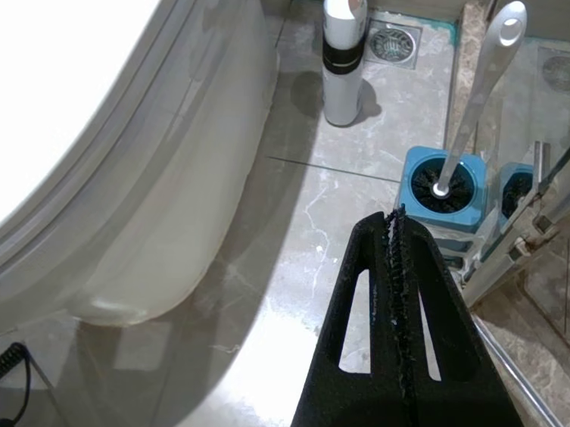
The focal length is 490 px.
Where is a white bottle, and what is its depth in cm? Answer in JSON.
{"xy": [347, 7], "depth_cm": 66.3}
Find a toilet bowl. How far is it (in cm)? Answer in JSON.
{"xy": [60, 115], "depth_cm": 32.7}
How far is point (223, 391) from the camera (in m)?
0.680
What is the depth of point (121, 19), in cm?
35.4
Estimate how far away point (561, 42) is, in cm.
91.9
